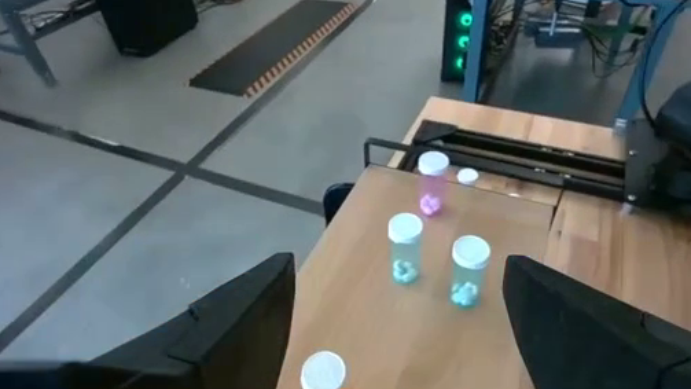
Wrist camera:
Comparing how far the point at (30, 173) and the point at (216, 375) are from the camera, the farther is the point at (30, 173).
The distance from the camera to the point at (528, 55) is 2.44 m.
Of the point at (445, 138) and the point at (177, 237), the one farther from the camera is the point at (177, 237).
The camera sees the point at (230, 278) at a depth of 1.60 m.
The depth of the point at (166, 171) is 2.08 m.
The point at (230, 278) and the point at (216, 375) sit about 1.61 m from each other.
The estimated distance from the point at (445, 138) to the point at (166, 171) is 1.67 m.
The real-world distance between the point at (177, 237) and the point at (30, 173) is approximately 0.94 m.
